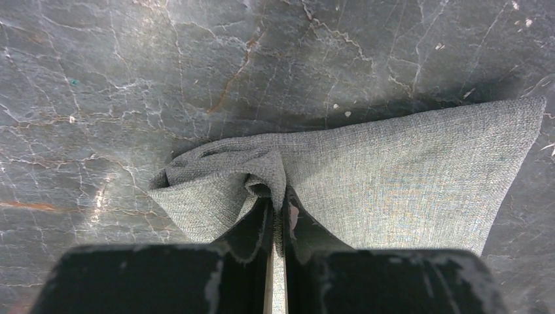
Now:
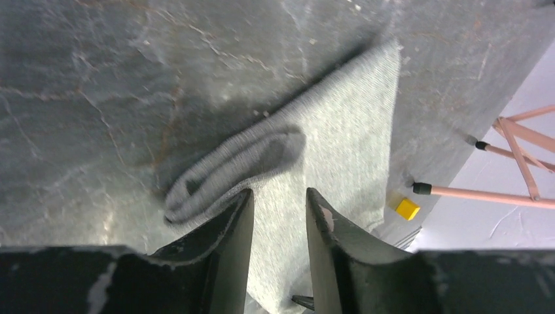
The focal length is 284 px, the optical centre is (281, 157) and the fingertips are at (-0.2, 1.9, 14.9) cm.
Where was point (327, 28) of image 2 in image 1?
[467, 36]
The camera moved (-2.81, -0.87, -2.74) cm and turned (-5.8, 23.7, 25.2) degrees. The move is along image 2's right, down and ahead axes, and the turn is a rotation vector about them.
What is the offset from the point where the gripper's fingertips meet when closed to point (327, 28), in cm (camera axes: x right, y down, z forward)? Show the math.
Match in image 1: (467, 36)
Lens distortion: small
With the camera's turn undone = (467, 36) rotated by (5.8, -23.7, -25.2) degrees = (271, -21)
Shift in x = 271 - 327 = -56 px
Pixels from centre = 271 - 281 = -10 px
Depth = (focal length * move right - pixels from centre * move ahead) / shift = (284 * (-2.81) - (-10) * (-2.74)) / (-56) = (-798.04 - 27.4) / (-56) = -825.44 / (-56) = 14.7 cm
Right of the camera = (x - centre x) * depth / focal length = (327 - 281) * 14.7 / 284 = 2.4 cm
Down from the camera = (y - centre y) * depth / focal length = (28 - 157) * 14.7 / 284 = -6.7 cm
From the fingertips = (right, down, depth) - fingertips = (2.4, -6.7, 14.7) - (-0.2, 1.9, 14.9) = (2.6, -8.6, -0.2) cm
Would the fingertips close on that exact spot? no
